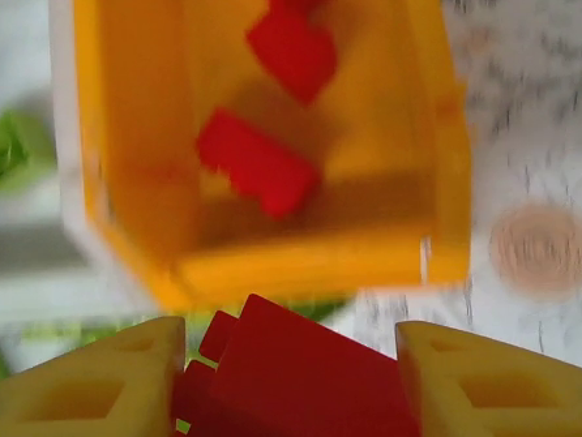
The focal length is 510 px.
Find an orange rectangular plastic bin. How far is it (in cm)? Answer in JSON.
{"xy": [440, 97], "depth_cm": 14.6}
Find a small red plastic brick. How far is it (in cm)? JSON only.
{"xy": [296, 377], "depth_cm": 8.5}
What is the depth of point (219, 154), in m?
0.205
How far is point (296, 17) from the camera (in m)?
0.205
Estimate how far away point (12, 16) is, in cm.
27.7
